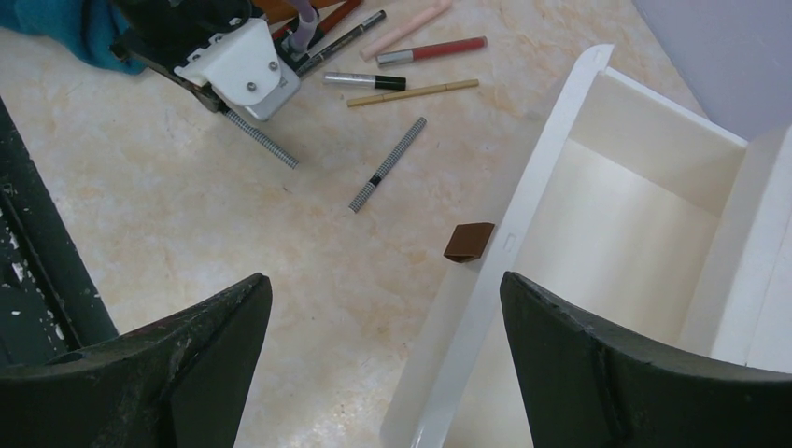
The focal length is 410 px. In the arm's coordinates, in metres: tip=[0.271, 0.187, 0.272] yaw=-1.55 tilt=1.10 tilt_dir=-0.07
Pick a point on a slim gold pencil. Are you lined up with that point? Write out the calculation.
Slim gold pencil: at (444, 88)
Where the gripper would land, going straight down: (340, 304)
Gap right in the image ≈ 0.106 m
Gap up in the image ≈ 0.240 m
Image right, in the arm's axes = (cos(yaw), sin(yaw)) = (cos(-1.55), sin(-1.55)) = (0.021, -1.000)
Image up, in the arm's axes = (-sin(yaw), cos(yaw)) = (1.000, 0.021)
Move = gap right * image right + gap up * image up = 0.106 * (0.021, -1.000) + 0.240 * (1.000, 0.021) = (0.242, -0.101) m
Goal = tip + move = (0.271, 0.187) + (0.242, -0.101) = (0.513, 0.086) m
Distance to move = sqrt(0.242^2 + (-0.101)^2) = 0.262 m
Lined up (within 0.02 m)? 0.262 >= 0.02, so no
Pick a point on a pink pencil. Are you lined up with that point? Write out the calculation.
Pink pencil: at (419, 21)
Where the gripper would land, going straight down: (340, 304)
Gap right in the image ≈ 0.078 m
Gap up in the image ≈ 0.320 m
Image right, in the arm's axes = (cos(yaw), sin(yaw)) = (cos(-1.55), sin(-1.55)) = (0.021, -1.000)
Image up, in the arm's axes = (-sin(yaw), cos(yaw)) = (1.000, 0.021)
Move = gap right * image right + gap up * image up = 0.078 * (0.021, -1.000) + 0.320 * (1.000, 0.021) = (0.322, -0.071) m
Goal = tip + move = (0.271, 0.187) + (0.322, -0.071) = (0.593, 0.116) m
Distance to move = sqrt(0.322^2 + (-0.071)^2) = 0.330 m
Lined up (within 0.02 m)? 0.330 >= 0.02, so no
